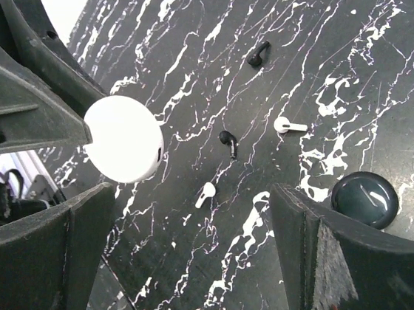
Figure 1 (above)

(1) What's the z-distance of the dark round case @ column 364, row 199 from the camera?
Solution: 228 millimeters
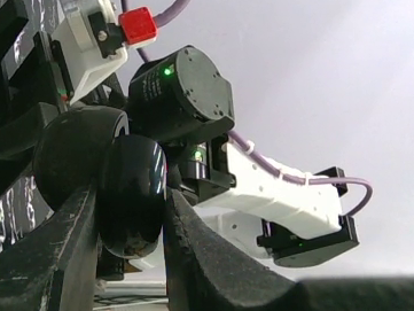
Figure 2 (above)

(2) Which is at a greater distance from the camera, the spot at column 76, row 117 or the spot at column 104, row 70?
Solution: The spot at column 104, row 70
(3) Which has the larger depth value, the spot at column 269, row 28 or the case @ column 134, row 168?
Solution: The spot at column 269, row 28
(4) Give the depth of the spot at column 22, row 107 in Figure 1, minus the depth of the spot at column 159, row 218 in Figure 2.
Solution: 28 millimeters
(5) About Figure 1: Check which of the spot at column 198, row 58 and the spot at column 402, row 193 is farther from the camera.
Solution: The spot at column 198, row 58
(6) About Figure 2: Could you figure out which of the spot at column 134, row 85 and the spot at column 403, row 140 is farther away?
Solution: The spot at column 403, row 140
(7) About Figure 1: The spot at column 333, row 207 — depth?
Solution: 245 millimeters
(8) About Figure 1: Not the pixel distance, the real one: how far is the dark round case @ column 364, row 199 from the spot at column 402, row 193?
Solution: 32 millimeters
